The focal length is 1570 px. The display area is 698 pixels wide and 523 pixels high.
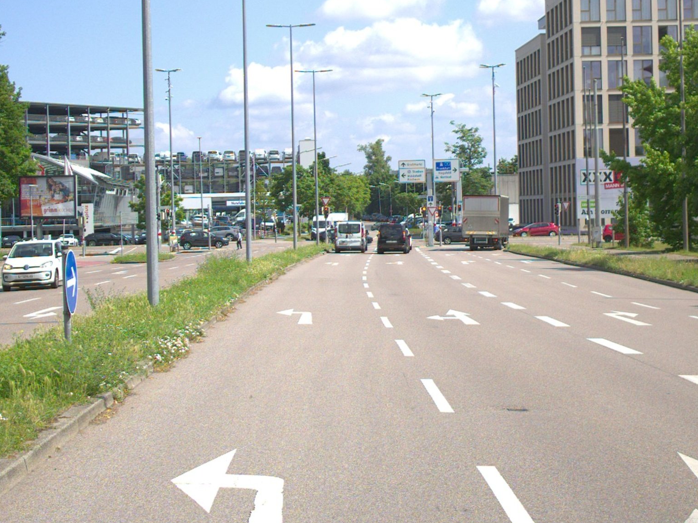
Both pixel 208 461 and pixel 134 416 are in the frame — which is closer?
pixel 208 461

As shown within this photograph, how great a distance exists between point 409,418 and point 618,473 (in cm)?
316

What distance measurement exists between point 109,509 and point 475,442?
380cm

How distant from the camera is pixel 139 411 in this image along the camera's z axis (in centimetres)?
1338

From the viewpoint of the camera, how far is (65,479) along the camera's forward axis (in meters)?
9.84

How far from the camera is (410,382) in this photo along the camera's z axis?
16.3 m

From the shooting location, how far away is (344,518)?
8590 mm

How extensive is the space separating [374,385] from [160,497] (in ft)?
23.0

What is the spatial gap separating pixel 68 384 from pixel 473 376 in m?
5.63

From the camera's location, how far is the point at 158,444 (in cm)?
1153

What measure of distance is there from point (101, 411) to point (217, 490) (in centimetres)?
326

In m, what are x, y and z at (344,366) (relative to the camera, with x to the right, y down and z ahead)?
(-0.05, 1.20, 18.06)

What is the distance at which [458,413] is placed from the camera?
13469 mm

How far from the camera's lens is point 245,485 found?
382 inches

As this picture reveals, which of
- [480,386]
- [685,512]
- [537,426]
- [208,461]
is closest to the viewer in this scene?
[685,512]

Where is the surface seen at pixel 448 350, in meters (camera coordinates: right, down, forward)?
(1.32, 1.17, 20.81)

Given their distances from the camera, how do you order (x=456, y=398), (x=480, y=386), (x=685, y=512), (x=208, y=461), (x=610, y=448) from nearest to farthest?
(x=685, y=512) → (x=208, y=461) → (x=610, y=448) → (x=456, y=398) → (x=480, y=386)

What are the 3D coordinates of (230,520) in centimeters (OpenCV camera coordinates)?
(-64, 139, 849)

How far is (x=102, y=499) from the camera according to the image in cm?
909

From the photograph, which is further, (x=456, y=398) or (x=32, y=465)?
(x=456, y=398)

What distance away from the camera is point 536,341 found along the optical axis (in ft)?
74.3

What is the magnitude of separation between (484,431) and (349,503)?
12.0 ft

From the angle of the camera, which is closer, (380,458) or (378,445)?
(380,458)
